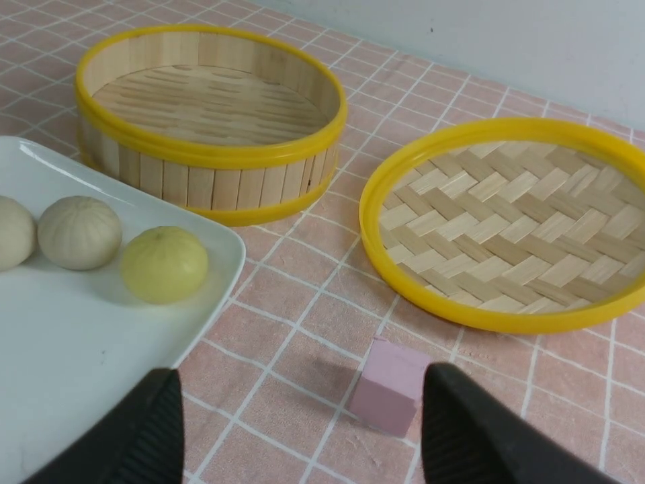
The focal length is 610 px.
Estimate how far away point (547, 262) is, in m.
0.440
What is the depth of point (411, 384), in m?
0.330
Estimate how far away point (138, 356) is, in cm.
35.8
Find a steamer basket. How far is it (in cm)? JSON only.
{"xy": [214, 111], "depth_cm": 55.1}
